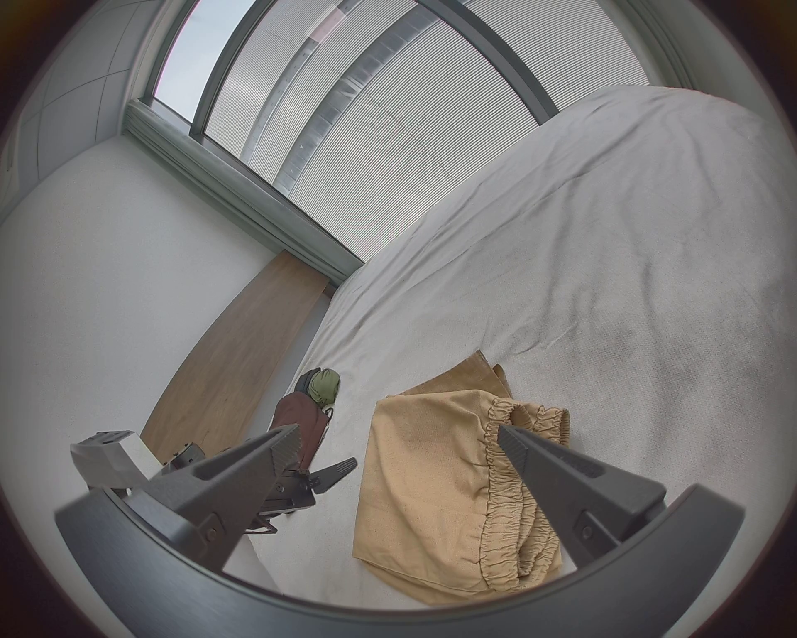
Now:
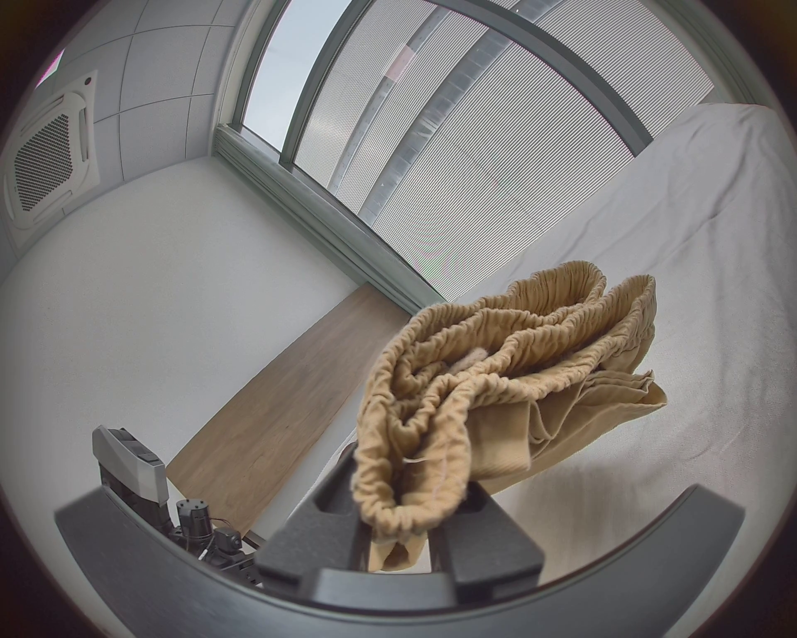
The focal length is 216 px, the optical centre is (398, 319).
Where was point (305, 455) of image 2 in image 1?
[248, 423]
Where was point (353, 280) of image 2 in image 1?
[270, 250]
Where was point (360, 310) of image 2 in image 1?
[279, 277]
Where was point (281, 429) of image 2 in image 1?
[221, 402]
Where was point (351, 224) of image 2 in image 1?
[265, 193]
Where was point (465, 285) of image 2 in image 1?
[379, 246]
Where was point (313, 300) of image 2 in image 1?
[232, 274]
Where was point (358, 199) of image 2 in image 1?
[275, 165]
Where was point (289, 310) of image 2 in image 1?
[210, 286]
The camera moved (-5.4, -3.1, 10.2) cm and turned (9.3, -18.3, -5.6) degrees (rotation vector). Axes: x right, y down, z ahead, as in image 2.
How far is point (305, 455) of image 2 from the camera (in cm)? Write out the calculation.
Same point in image 1: (248, 423)
Lens distortion: too large to triangulate
Depth by eye ~ 76.4 cm
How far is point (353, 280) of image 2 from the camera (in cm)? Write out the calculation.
Same point in image 1: (270, 250)
Lens distortion: too large to triangulate
Depth by eye ~ 148.8 cm
